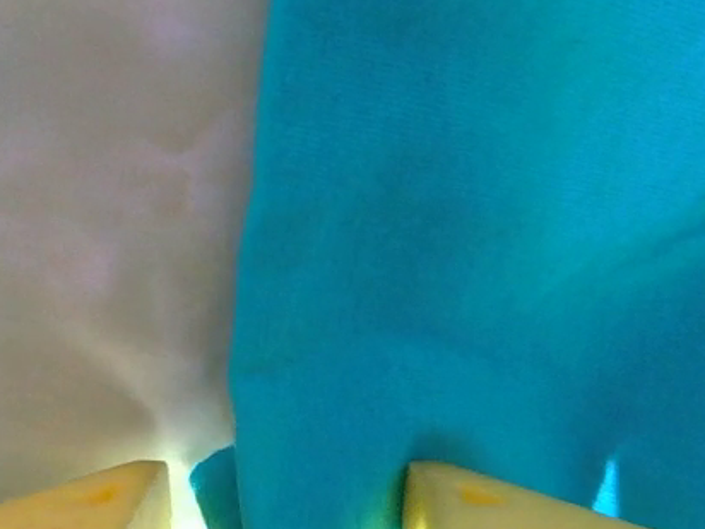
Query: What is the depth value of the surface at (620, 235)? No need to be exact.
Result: Looks like 9 cm.
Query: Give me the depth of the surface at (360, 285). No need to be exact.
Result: Close to 8 cm.
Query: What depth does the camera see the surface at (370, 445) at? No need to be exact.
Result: About 9 cm from the camera.
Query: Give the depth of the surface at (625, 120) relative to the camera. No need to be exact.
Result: It's about 8 cm away.
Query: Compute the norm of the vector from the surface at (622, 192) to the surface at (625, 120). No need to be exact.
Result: I'd say 1 cm.
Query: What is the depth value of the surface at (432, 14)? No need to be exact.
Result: Close to 7 cm.
